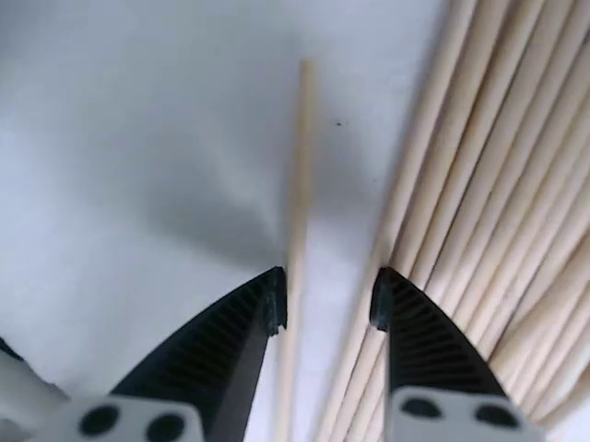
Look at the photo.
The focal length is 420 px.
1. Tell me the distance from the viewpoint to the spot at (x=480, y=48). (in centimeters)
12.0 cm
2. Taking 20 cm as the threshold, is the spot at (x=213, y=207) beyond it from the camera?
no
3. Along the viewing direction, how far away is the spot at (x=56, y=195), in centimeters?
13.0 cm
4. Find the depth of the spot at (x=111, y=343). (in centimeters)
15.6 cm
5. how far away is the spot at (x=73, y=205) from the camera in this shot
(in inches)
5.2 in
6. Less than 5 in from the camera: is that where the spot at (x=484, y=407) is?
yes
